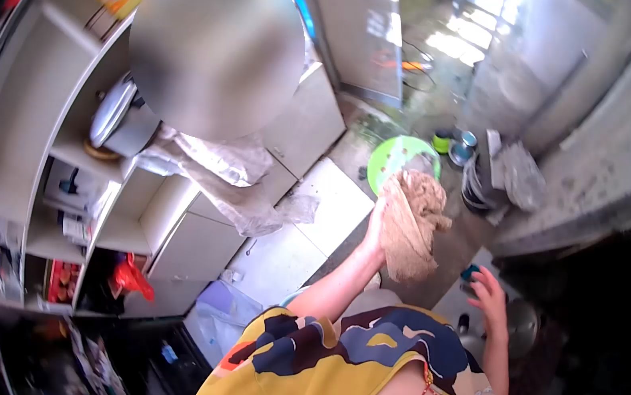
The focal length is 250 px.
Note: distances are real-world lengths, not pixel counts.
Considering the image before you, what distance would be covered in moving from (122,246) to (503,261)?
1.98m

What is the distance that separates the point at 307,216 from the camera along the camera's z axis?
5.246 feet

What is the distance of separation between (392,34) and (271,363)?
1.33 meters

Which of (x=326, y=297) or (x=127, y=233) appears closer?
(x=326, y=297)

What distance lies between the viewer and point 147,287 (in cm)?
96.0

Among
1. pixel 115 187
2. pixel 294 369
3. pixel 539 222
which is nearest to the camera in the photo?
pixel 294 369

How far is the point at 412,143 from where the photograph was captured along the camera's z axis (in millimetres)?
975

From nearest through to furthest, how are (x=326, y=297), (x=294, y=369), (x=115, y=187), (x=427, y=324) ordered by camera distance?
(x=294, y=369) → (x=427, y=324) → (x=326, y=297) → (x=115, y=187)

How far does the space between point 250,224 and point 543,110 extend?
64.23 inches

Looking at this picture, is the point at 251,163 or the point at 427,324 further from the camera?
the point at 251,163

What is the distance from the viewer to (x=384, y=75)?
4.494ft

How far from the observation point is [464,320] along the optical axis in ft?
3.33

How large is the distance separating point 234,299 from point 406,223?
61.58 inches

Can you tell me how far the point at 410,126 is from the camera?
1.51m

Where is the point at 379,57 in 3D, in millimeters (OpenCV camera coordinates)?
(494, -1104, 1659)

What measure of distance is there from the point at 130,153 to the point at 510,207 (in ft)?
6.07

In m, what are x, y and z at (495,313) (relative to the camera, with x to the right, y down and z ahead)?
(0.353, 0.231, 0.348)

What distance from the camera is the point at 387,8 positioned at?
2.813 feet

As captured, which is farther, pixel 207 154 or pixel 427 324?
pixel 207 154

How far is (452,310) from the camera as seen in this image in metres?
1.08

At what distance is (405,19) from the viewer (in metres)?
1.75

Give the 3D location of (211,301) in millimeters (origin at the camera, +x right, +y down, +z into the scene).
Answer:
(-780, 768, 1605)

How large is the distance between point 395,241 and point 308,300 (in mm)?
179
